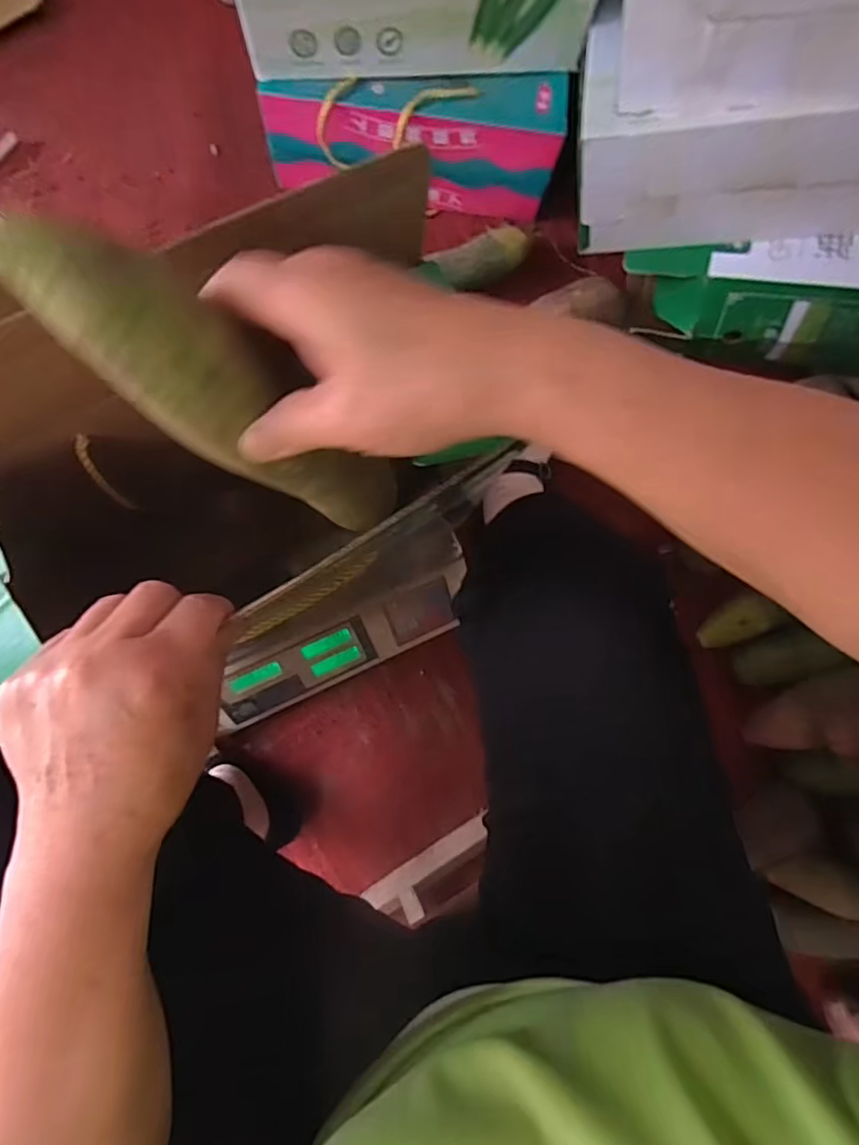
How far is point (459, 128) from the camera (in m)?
0.647
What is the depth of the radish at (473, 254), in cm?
72.5
